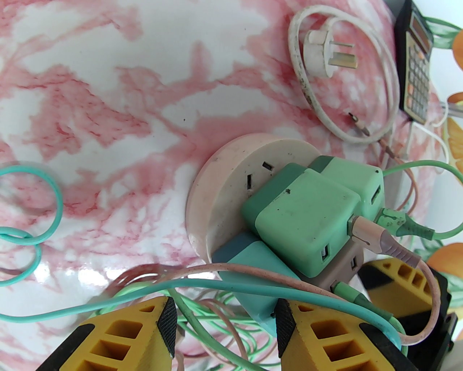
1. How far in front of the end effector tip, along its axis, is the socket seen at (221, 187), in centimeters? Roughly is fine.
5
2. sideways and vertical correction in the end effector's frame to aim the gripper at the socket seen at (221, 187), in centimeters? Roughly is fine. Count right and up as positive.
(1, 3)
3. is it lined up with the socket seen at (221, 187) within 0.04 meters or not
yep
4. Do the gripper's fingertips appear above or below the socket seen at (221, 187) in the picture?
below
